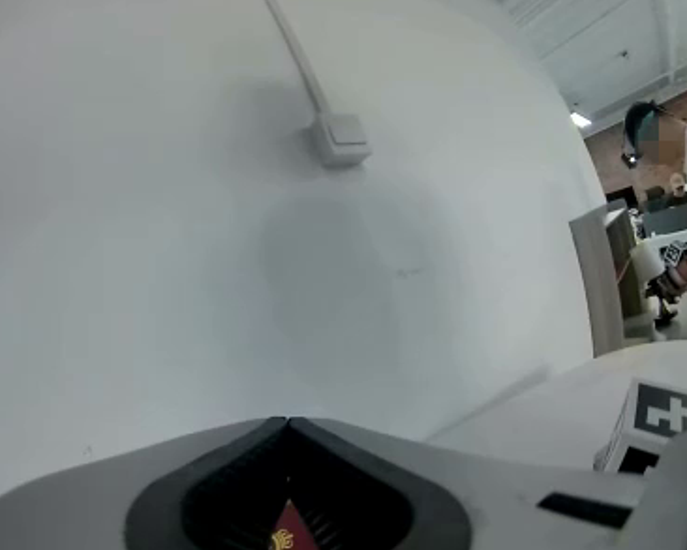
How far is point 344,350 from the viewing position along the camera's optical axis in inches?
17.63

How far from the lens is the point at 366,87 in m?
0.560

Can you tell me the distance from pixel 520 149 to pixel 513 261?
43.8 cm

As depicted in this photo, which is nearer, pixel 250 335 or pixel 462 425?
pixel 250 335

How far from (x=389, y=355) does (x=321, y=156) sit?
365 mm

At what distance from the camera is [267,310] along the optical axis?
39.5 centimetres

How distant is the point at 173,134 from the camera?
0.355m

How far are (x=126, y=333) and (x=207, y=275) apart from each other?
136 mm

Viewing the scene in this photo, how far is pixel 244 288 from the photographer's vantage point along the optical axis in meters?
0.383

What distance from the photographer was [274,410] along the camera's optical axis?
0.380 m

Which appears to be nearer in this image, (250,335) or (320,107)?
(250,335)

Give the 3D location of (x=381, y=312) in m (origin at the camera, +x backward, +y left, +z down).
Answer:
(-0.492, -0.067, 0.065)

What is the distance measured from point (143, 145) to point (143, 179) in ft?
0.189

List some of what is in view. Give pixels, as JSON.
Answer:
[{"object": "cable box", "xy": [338, 143]}]

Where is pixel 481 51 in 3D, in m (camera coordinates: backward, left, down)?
(-0.907, -0.566, -0.848)

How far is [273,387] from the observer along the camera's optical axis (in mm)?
384

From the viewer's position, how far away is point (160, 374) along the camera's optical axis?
31.0cm

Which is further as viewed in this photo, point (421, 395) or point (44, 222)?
point (421, 395)
